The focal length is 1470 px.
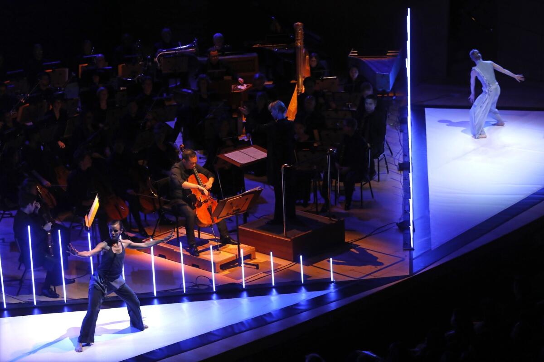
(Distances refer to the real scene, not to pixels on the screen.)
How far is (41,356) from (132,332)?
99 centimetres

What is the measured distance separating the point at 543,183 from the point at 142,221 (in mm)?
4878

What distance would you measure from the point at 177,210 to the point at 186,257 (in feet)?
1.93

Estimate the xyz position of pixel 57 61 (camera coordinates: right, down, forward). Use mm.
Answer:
(-3690, -2061, 25328)

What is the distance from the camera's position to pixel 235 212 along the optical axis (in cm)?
1459

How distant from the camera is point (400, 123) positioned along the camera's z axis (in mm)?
22312

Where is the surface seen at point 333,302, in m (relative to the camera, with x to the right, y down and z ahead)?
(0.53, 1.05, 12.62)

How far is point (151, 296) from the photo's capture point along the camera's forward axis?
1346 cm

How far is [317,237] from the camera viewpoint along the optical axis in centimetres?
1526

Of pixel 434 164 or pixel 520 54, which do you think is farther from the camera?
pixel 520 54

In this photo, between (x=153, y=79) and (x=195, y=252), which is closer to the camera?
(x=195, y=252)

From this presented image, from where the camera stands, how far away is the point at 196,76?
2273 cm

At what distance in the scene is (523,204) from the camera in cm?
1648

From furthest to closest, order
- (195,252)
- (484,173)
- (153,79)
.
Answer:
(153,79), (484,173), (195,252)

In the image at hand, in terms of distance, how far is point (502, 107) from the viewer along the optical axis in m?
25.6

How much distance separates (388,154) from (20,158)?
6975 mm

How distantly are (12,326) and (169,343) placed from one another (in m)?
1.59

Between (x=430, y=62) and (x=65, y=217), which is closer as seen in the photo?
(x=65, y=217)

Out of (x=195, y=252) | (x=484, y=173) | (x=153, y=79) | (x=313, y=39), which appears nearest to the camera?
(x=195, y=252)

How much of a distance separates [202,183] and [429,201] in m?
3.25

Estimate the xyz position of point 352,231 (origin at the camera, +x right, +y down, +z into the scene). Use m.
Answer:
(0.89, 0.56, 16.28)

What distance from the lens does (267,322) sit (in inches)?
482

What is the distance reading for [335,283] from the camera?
13.7m
